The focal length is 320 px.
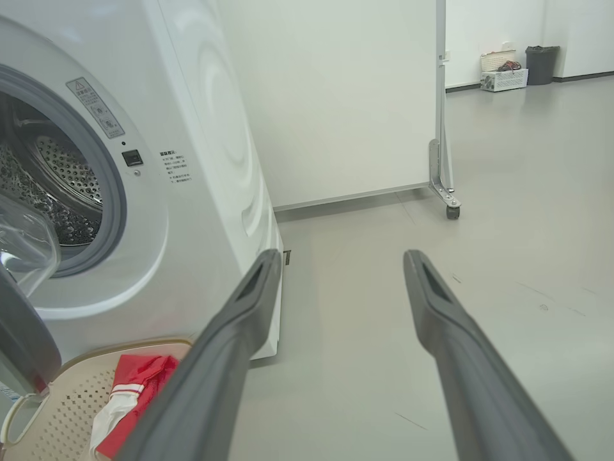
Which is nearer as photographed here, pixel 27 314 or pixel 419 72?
pixel 27 314

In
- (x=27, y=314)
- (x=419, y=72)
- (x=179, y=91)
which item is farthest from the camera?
(x=419, y=72)

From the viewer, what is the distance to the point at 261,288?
0.309 feet

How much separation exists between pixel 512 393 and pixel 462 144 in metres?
2.006

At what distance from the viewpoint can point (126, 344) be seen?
0.617 m

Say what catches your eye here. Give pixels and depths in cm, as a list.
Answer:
- dark bin [538,64]: 292.0 cm

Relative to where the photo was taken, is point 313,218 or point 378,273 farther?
point 313,218

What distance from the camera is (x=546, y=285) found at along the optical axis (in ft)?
2.296

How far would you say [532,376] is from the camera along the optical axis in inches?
20.43

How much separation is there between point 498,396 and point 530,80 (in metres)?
3.981

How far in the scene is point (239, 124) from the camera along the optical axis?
821mm

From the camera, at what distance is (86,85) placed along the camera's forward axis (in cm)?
43.5

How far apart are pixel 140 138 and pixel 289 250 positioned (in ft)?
2.313

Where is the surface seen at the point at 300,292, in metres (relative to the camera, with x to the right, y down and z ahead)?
(-0.020, 0.183, 0.913)

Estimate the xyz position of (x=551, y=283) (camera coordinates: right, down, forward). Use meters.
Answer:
(0.589, 0.127, 0.702)

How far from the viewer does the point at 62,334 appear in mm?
601

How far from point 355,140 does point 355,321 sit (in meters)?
0.651

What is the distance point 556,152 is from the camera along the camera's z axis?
138.1cm
